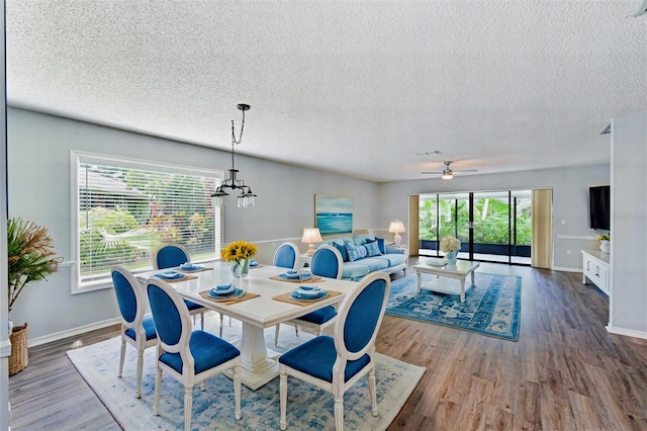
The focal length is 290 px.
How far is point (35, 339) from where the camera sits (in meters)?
3.06

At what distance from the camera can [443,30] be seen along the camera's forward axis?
1.72 meters

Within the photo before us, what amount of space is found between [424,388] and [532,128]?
11.1 ft

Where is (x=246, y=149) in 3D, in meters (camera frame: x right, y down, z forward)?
(-1.27, -1.08, 4.74)

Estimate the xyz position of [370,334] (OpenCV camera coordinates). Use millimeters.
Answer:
(307, 777, 1893)

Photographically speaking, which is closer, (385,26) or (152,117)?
(385,26)

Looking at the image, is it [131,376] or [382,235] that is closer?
[131,376]

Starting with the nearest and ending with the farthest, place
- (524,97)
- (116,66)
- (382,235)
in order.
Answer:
(116,66)
(524,97)
(382,235)

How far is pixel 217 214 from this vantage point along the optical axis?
480 cm

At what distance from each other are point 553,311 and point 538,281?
2.01 m

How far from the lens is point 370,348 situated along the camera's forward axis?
1.96 m

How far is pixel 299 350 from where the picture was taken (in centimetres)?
199

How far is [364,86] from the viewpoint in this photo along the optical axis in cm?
247

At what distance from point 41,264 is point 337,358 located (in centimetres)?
290

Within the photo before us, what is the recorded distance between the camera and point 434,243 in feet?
31.0

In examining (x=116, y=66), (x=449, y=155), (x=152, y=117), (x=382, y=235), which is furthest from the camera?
(x=382, y=235)

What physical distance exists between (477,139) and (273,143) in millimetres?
2955

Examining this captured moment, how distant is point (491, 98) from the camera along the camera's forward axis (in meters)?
2.73

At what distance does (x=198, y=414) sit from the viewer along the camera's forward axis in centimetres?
202

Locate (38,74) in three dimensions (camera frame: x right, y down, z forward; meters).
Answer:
(-2.19, -1.09, 2.23)

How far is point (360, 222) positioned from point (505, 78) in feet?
21.0

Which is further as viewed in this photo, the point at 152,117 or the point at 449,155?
the point at 449,155

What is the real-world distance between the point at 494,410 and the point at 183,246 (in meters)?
4.17
